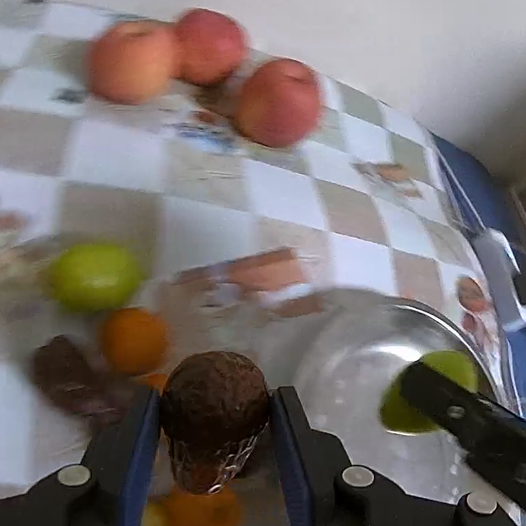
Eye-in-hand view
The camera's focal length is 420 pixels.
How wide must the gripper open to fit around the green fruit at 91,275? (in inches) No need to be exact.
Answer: It measures about 2 in.
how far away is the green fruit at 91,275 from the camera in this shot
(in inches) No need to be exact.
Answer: The camera is 8 in from the green fruit at 91,275.
